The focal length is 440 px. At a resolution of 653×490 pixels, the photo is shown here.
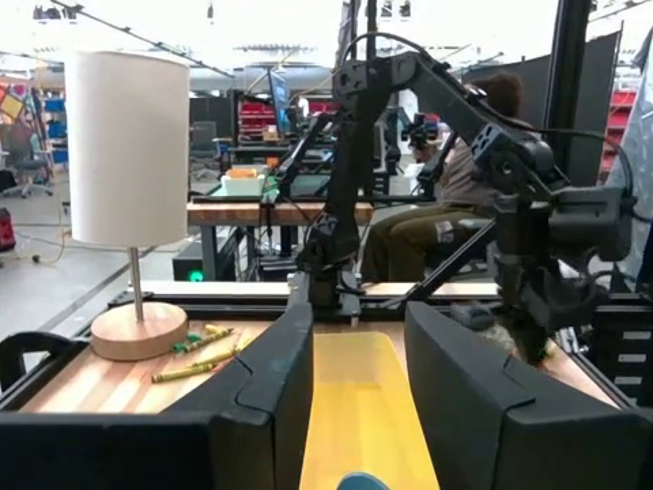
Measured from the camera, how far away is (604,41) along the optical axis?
9.223ft

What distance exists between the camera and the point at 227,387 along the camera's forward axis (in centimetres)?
6.3

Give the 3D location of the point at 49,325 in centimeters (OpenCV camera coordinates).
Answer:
(-173.4, 50.7, 271.0)

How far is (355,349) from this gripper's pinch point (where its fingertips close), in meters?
0.48

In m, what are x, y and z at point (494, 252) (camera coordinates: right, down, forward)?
(0.204, 0.009, 0.537)

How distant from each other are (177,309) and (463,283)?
544 millimetres

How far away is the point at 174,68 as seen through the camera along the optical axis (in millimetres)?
558

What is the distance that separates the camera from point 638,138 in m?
2.44

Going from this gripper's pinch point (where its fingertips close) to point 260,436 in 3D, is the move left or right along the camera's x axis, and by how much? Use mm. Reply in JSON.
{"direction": "left", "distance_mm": 16}

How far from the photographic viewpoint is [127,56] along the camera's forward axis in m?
0.51

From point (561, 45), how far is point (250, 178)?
5.285ft

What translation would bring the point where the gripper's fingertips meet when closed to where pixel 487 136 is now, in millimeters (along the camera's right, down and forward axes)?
(174, -143, 392)

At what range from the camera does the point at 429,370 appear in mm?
87

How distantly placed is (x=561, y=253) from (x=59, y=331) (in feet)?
9.59

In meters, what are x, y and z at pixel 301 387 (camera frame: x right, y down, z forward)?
(-0.005, 0.025, 0.078)

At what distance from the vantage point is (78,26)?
5123 mm

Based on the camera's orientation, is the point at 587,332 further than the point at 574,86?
Yes

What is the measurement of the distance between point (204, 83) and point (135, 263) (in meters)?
5.27

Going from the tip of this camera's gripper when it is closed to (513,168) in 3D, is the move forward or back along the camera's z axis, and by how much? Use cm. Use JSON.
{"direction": "forward", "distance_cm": 37.5}

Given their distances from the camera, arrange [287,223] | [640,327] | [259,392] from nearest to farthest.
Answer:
[259,392]
[640,327]
[287,223]

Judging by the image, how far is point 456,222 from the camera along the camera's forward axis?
168.0 cm

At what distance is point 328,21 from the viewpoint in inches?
201.46

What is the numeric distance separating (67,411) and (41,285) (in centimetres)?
341.3

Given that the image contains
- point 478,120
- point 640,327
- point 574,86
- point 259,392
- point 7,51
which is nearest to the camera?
point 259,392

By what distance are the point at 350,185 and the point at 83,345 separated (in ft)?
1.56

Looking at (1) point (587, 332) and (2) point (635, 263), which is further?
(2) point (635, 263)

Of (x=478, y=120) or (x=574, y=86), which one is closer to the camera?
(x=478, y=120)
